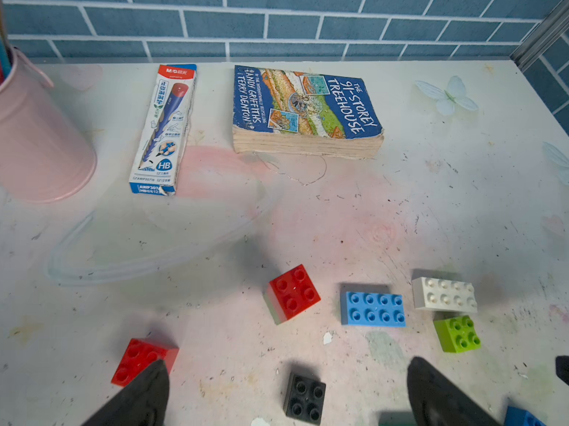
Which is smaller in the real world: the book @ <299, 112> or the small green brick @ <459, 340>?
The small green brick
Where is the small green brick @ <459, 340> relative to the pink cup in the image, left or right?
Right
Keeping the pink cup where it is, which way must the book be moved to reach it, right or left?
Left
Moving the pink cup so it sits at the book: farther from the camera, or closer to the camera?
Farther
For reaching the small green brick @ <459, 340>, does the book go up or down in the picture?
Down
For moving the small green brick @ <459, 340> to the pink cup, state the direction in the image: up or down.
Up
